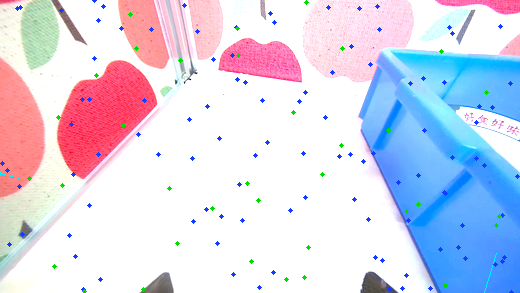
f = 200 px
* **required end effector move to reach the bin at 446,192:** Right by 13 centimetres, up by 1 centimetre, forward by 6 centimetres
